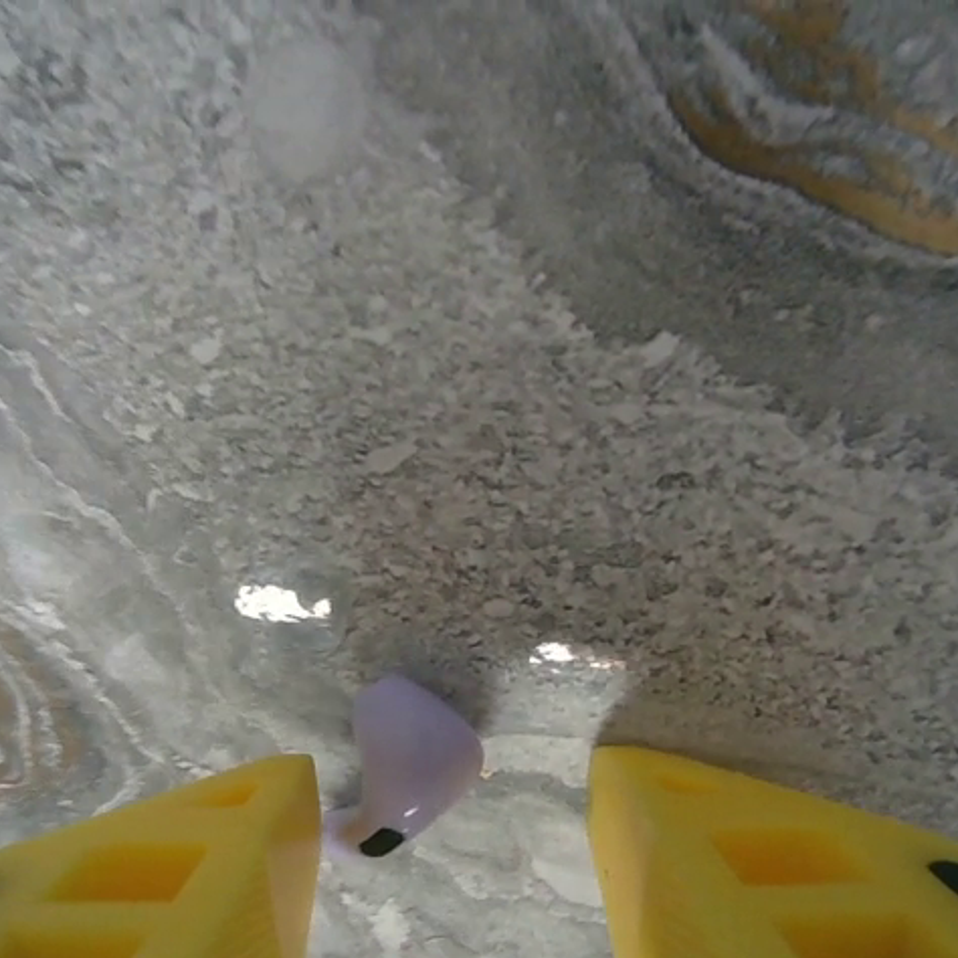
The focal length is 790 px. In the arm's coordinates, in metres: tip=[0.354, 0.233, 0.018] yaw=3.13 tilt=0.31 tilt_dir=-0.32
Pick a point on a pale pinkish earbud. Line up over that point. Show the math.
Pale pinkish earbud: at (419, 752)
Where the gripper would land: (456, 784)
Error right in the image ≈ -0.004 m
Error up in the image ≈ 0.006 m
Image right, in the arm's axes = (cos(yaw), sin(yaw)) = (cos(3.13), sin(3.13)) = (-1.000, 0.012)
Image up, in the arm's axes = (-sin(yaw), cos(yaw)) = (-0.012, -1.000)
Move = error right × image right + error up × image up = -0.004 × (-1.000, 0.012) + 0.006 × (-0.012, -1.000) = (0.004, -0.006) m
Target = tip + move = (0.354, 0.233) + (0.004, -0.006) = (0.358, 0.227) m
Distance to move = √(0.004² + (-0.006)²) = 0.007 m
Lined up already (within 0.02 m)? 0.007 < 0.02, so yes
